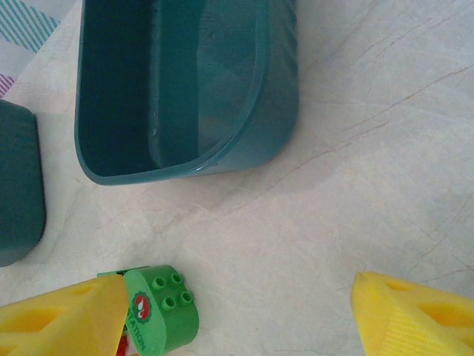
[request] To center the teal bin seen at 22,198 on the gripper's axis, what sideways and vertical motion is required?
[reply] Left by 26.5 centimeters, down by 10.7 centimeters
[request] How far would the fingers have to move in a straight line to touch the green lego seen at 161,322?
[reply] 12.3 centimeters
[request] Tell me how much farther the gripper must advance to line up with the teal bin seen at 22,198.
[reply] 24.2 centimeters
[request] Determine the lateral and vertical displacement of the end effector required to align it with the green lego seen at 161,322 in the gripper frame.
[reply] Left by 4.9 centimeters, down by 9.5 centimeters
